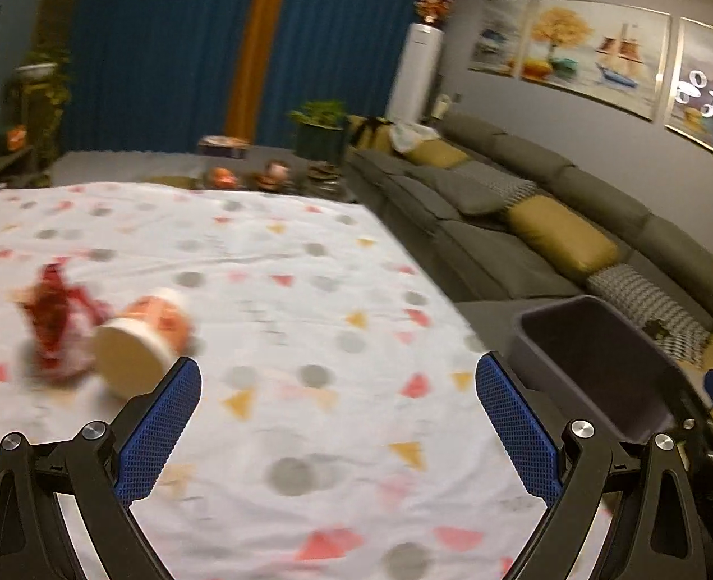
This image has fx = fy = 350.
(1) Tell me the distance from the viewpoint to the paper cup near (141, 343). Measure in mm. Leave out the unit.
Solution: 182
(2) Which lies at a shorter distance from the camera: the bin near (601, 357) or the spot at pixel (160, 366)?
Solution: spot at pixel (160, 366)
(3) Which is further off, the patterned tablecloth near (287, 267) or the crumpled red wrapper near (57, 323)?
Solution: patterned tablecloth
